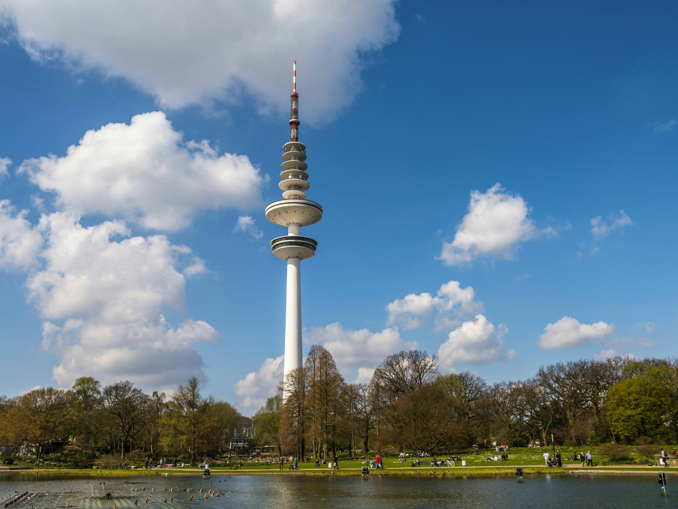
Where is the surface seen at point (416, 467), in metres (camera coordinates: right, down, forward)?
(6.87, 19.06, 44.04)

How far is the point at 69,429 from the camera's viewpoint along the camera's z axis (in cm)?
7432

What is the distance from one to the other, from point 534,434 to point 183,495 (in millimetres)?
64878

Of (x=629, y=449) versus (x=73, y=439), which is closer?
(x=629, y=449)

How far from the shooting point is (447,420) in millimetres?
62315

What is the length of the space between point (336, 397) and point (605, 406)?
37198mm

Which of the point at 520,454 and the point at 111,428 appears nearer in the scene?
the point at 520,454

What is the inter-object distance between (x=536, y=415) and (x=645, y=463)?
41558 millimetres

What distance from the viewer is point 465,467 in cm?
4215

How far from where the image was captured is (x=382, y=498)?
26.5m

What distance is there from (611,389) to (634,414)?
5.40 m

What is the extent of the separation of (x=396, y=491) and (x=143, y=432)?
55.7m

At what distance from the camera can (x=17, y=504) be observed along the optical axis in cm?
2759

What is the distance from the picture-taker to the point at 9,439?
67.7 m

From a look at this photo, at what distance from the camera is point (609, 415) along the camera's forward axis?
6469 centimetres

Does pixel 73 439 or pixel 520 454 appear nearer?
pixel 520 454

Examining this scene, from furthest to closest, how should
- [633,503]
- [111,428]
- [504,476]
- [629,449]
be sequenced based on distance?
[111,428] > [629,449] > [504,476] > [633,503]

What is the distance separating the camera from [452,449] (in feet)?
212

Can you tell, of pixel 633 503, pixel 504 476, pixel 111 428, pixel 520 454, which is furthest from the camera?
pixel 111 428

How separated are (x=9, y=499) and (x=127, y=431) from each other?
40525mm

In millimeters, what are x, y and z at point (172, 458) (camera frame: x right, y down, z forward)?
(-24029, 29492, 70659)

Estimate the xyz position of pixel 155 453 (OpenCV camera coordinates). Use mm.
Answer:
(-27145, 29403, 72306)

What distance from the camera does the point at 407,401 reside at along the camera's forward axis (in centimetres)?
6366
